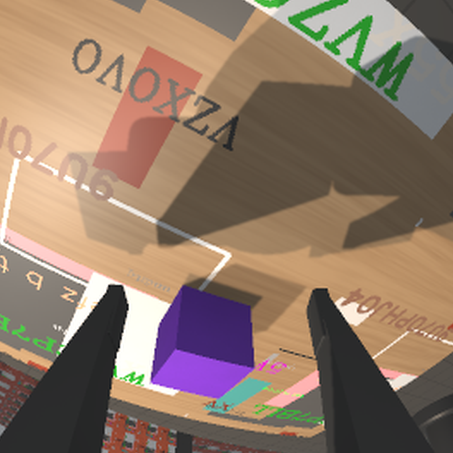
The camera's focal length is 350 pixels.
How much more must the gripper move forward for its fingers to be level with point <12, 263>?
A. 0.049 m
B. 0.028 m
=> B.
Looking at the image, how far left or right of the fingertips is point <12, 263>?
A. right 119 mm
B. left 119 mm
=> B.
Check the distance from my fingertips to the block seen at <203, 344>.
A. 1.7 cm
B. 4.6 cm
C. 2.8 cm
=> C.
